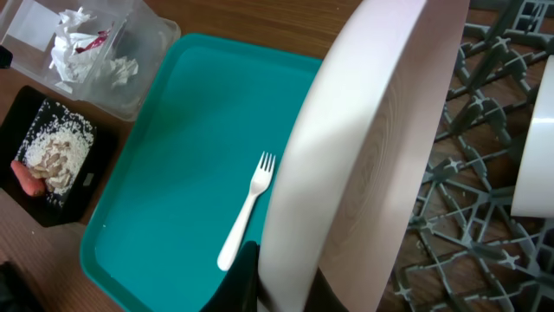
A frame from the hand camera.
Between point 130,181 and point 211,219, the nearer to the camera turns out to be point 211,219.
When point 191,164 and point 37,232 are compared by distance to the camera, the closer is point 191,164.
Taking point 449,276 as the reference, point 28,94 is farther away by 29.0 cm.
